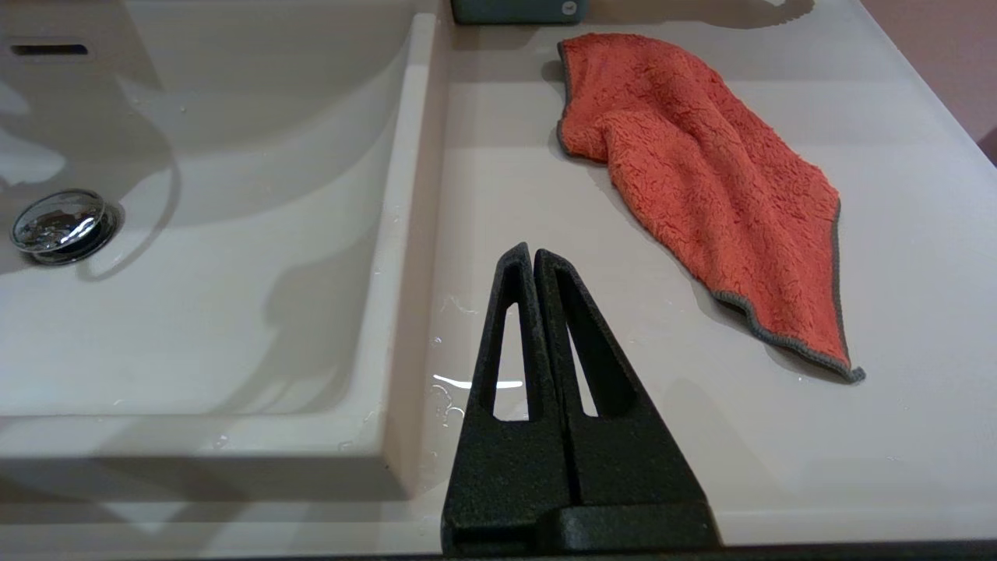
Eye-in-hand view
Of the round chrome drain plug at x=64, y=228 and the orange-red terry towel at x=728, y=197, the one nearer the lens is the orange-red terry towel.
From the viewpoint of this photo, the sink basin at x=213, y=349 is 30.9 cm away.
